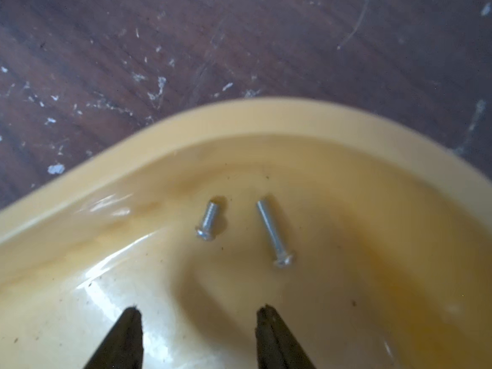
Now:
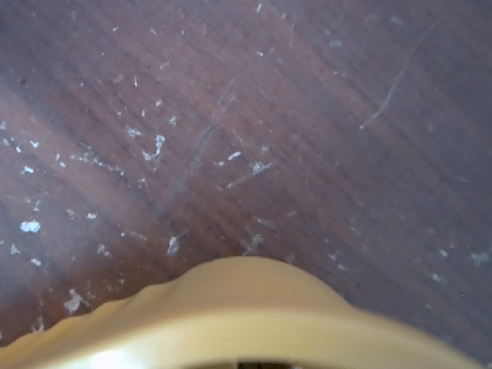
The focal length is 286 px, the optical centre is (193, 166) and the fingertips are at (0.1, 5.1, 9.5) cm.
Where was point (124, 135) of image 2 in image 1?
[131, 81]
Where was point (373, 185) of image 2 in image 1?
[353, 98]
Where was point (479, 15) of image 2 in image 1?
out of view
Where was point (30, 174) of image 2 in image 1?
[53, 124]
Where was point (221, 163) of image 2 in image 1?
[216, 94]
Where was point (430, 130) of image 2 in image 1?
[401, 43]
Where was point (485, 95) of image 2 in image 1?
[449, 5]
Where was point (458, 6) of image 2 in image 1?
out of view
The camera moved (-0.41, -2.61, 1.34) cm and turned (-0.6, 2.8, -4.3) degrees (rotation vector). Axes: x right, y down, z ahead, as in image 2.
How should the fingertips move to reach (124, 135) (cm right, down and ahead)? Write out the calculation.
Match in image 1: (131, 81)
Lens distortion: small
With the camera's turn undone = (131, 81) rotated by (0.6, -2.8, 4.3) degrees = (123, 72)
Shift in y = 72 - 135 = -63 px
Pixels from centre = 72 - 166 = -94 px
Depth = (focal length * move down - pixels from centre * move ahead) / shift = (286 * (-2.61) - (-94) * 1.34) / (-63) = (-746.46 - (-125.96)) / (-63) = -620.5 / (-63) = 9.8 cm
Right of the camera = (x - centre x) * depth / focal length = (124 - 193) * 9.8 / 286 = -2.4 cm
Down from the camera = (y - centre y) * depth / focal length = (135 - 166) * 9.8 / 286 = -1.1 cm
Offset = (right, down, depth) - fingertips = (-2.4, -1.1, 9.8) - (0.1, 5.1, 9.5) = (-2.5, -6.2, 0.3) cm
Between the fingers? no
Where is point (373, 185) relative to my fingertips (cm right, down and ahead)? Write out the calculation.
Match in image 1: (353, 98)
Lens distortion: small
With the camera's turn undone = (353, 98) rotated by (0.6, -2.8, 4.3) degrees = (340, 108)
Shift in y = 108 - 185 = -77 px
Pixels from centre = 108 - 166 = -58 px
Depth = (focal length * move down - pixels from centre * move ahead) / shift = (286 * (-2.61) - (-58) * 1.34) / (-77) = (-746.46 - (-77.72)) / (-77) = -668.74 / (-77) = 8.7 cm
Right of the camera = (x - centre x) * depth / focal length = (373 - 193) * 8.7 / 286 = 5.5 cm
Down from the camera = (y - centre y) * depth / focal length = (185 - 166) * 8.7 / 286 = 0.6 cm
Offset = (right, down, depth) - fingertips = (5.5, 0.6, 8.7) - (0.1, 5.1, 9.5) = (5.4, -4.5, -0.8) cm
Between the fingers? no
